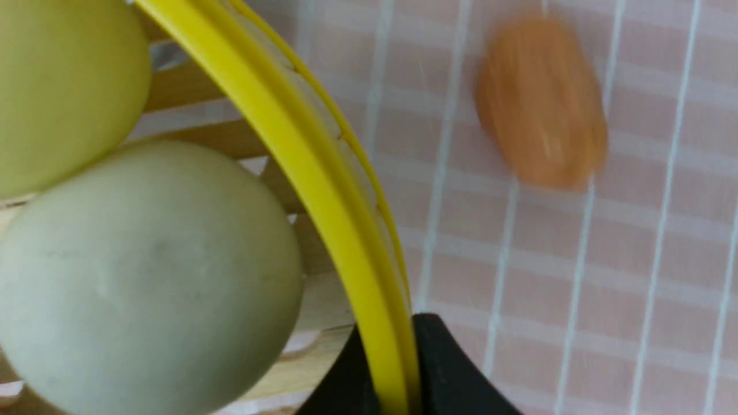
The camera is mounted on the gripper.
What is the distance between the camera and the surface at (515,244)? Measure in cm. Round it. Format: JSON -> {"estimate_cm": 33}
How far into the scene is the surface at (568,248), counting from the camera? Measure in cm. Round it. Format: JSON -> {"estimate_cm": 33}
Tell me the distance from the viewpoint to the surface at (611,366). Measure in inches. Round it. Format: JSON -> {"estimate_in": 13}
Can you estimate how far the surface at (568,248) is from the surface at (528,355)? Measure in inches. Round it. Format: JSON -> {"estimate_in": 3}
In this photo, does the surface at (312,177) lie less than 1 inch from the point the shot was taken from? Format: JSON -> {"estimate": false}
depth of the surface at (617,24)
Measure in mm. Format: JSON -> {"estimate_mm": 326}
